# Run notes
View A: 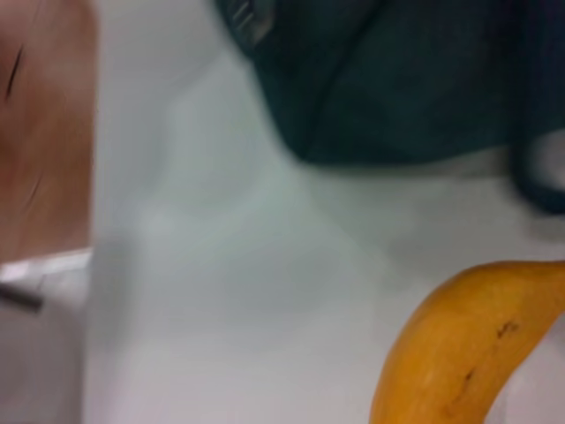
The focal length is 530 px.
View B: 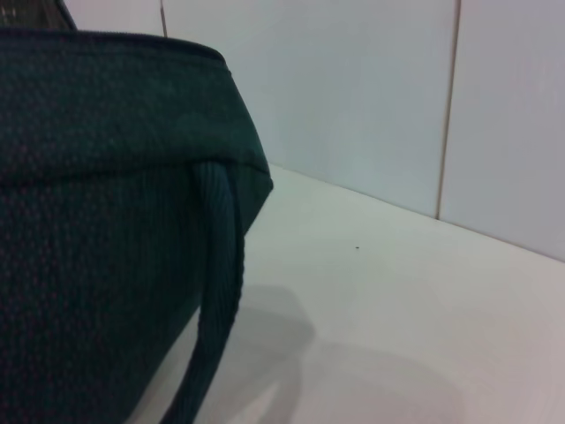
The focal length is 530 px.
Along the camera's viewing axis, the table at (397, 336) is 292 millimetres out.
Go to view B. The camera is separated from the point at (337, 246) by 384 millimetres.
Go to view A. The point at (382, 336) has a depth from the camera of 256 millimetres.
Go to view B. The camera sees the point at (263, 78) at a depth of 497 millimetres.
